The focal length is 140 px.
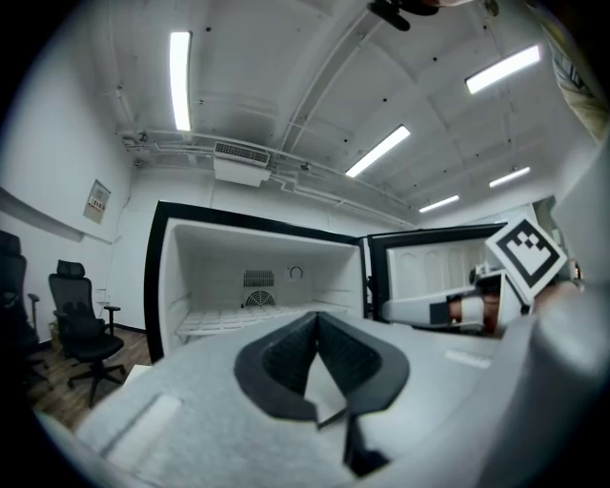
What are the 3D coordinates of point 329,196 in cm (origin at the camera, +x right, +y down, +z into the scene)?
(43.2, -97.1, 293.3)

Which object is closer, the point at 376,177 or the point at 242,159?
the point at 242,159

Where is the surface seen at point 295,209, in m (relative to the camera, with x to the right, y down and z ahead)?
(-0.278, -0.729, 3.058)

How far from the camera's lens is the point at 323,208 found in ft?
11.147

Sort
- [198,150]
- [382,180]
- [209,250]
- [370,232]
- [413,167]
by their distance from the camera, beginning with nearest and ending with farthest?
[209,250]
[198,150]
[413,167]
[382,180]
[370,232]

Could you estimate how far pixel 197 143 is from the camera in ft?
5.946

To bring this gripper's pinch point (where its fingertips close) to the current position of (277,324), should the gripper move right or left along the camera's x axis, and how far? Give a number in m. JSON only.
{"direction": "left", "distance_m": 0.029}

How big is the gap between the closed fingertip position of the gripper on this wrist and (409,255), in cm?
27.9

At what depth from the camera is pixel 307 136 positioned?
89.71 inches

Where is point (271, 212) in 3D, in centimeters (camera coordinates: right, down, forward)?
(-75.4, -61.7, 279.4)

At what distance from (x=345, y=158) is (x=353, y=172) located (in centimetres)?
80.7

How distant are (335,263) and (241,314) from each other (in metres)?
0.271

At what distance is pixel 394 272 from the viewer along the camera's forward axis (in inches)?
11.18

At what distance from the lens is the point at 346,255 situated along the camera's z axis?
36.0 cm

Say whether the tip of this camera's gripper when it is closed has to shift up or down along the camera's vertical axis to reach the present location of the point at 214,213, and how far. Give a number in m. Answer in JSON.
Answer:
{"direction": "up", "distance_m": 0.094}

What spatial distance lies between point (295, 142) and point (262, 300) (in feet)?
8.563

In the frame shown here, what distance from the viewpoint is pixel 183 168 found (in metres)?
2.059

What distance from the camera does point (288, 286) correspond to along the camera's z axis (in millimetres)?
439

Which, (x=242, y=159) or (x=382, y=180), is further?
(x=382, y=180)

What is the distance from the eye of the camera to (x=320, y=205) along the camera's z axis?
3370 mm

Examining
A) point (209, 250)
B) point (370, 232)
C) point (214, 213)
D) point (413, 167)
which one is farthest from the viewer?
point (370, 232)

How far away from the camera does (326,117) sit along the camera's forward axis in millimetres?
1899

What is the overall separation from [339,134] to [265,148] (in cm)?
137.7

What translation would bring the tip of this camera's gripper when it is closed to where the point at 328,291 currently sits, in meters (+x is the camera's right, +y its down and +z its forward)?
(0.049, 0.087, 0.293)

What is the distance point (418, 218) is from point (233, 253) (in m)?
6.188

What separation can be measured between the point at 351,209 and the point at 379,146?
195.9 centimetres
